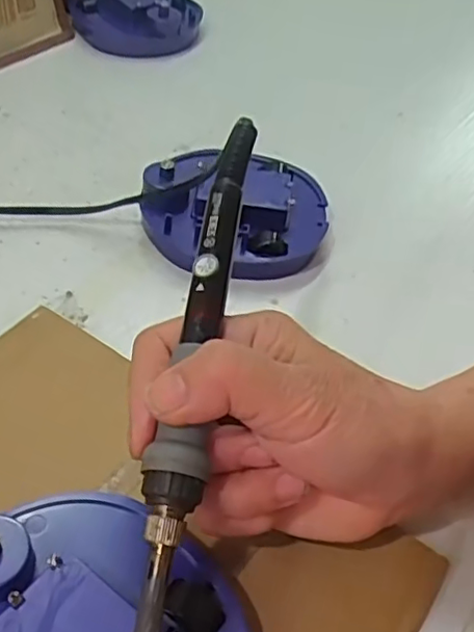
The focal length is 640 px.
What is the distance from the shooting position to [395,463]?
8.24 inches

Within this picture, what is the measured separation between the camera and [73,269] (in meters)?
0.355

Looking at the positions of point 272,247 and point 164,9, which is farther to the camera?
point 164,9

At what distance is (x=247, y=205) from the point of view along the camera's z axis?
378 mm

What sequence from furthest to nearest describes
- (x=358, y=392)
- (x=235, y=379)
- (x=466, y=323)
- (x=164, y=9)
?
(x=466, y=323)
(x=164, y=9)
(x=358, y=392)
(x=235, y=379)

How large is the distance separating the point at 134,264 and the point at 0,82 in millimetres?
216

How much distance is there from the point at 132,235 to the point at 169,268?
0.114 ft

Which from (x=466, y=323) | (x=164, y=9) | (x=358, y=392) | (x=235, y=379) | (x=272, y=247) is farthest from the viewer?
(x=466, y=323)

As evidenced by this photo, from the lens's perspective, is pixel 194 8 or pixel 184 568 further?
pixel 194 8

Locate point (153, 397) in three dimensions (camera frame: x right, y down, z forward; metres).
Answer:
(-0.026, 0.026, 0.198)

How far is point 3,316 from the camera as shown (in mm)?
323

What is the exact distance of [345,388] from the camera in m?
0.210

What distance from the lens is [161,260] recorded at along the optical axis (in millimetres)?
372

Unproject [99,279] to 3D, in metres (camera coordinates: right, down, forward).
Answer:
(-0.076, -0.020, 0.352)

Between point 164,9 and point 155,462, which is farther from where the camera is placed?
point 164,9

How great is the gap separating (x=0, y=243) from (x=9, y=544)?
0.678 ft

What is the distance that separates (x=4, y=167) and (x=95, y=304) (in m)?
0.148

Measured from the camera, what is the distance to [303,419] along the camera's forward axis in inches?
7.73

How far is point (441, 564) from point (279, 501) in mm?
87

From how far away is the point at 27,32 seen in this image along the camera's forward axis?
0.523m

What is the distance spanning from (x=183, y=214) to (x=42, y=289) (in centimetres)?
9.3

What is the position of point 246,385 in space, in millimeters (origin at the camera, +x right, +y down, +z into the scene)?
(3, 21, 191)

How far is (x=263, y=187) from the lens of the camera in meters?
0.386
